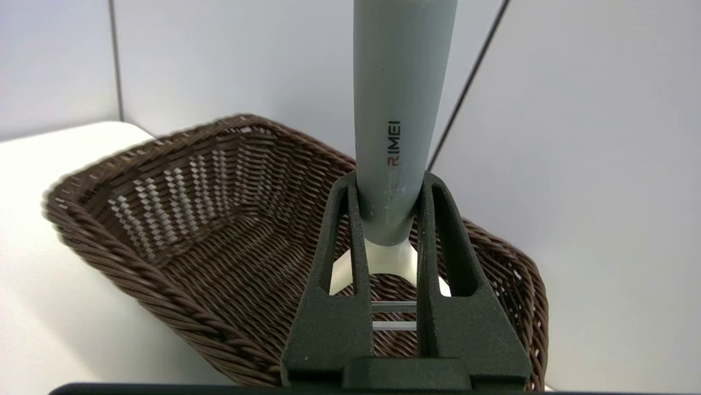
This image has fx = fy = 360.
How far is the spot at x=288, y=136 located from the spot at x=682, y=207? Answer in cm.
approx. 29.7 cm
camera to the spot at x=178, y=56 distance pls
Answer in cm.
approx. 39.0 cm
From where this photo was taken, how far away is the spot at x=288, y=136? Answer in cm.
approx. 33.3 cm
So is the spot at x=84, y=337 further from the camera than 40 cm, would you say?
nope
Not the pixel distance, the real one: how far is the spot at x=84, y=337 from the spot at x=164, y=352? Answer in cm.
approx. 5.4 cm
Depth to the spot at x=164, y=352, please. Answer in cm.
approx. 24.9 cm
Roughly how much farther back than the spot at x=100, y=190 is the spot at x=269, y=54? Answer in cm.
approx. 10.3 cm
